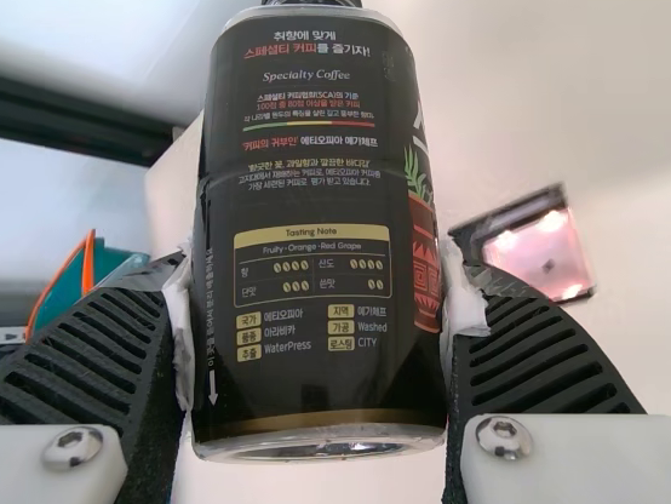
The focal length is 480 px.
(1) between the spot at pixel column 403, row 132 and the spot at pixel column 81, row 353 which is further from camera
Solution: the spot at pixel column 403, row 132
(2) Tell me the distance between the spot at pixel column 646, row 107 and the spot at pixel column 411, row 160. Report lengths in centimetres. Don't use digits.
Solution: thirteen centimetres
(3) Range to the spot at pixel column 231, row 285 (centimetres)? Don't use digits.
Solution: ten centimetres
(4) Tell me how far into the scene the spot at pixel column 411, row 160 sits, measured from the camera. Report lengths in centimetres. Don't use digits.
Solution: eleven centimetres
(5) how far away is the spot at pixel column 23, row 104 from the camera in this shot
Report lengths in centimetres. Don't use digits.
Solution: forty-three centimetres
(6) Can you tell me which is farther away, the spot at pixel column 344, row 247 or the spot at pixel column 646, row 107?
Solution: the spot at pixel column 646, row 107
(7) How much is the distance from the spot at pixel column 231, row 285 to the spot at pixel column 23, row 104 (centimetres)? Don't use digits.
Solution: forty-four centimetres
